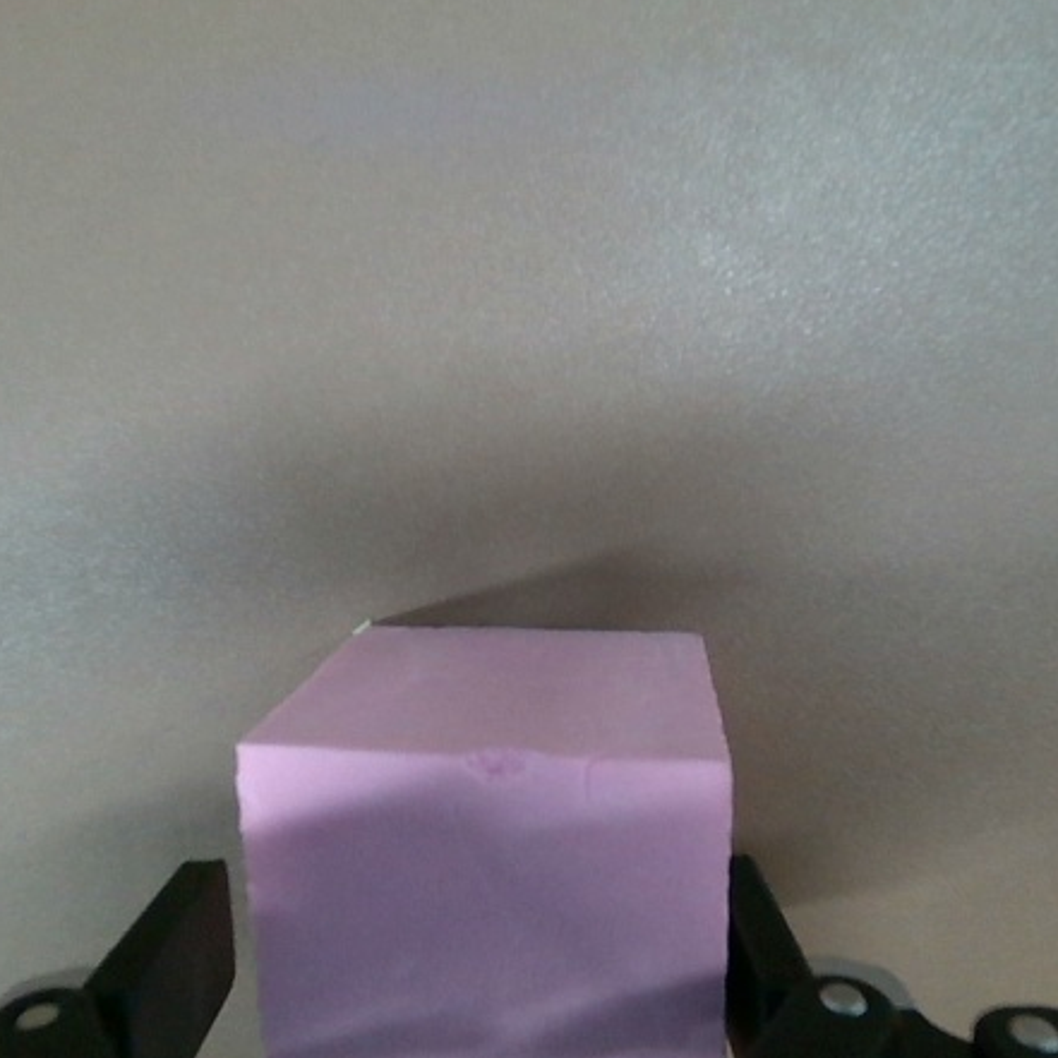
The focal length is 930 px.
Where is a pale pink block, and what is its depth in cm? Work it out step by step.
Location: (490, 812)
Edge pixels: (248, 870), (725, 870)
Size in pixels = 725 - 248 = 477 px
Actual size ≈ 6.1 cm
Depth = focal length * actual size / size in pixels = 930 * 6.1 / 477 = 11.9 cm
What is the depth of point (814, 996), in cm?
10.7
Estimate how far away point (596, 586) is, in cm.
16.5
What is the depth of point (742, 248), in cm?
15.2
